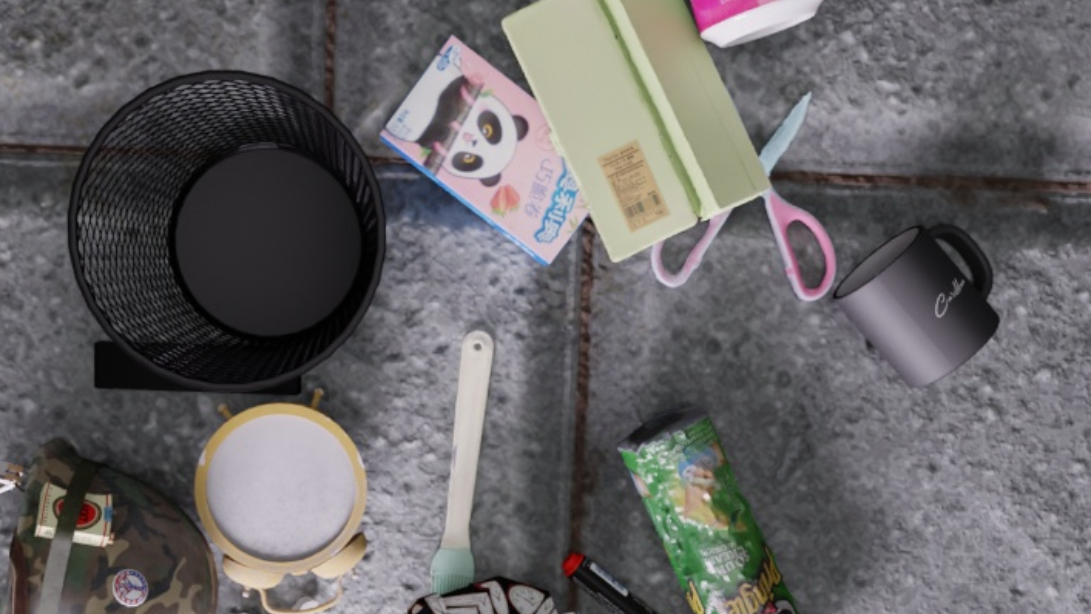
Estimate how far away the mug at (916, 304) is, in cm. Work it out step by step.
Edges: (868, 345), (985, 255)
Actual span ≈ 10.6 cm
Span in pixels = √((985 − 868)² + (345 − 255)²) = 148 px
Focal length ≈ 1420 px
Distance from the camera = focal length × actual span ÷ span in pixels = 1420 × 10.6 ÷ 148 = 101.7 cm
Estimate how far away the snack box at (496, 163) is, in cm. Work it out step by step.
Edges: (412, 87), (586, 218)
Actual span ≈ 15.5 cm
Span in pixels = √((586 − 412)² + (218 − 87)²) = 218 px
Distance from the camera = focal length × actual span ÷ span in pixels = 1420 × 15.5 ÷ 218 = 101.0 cm
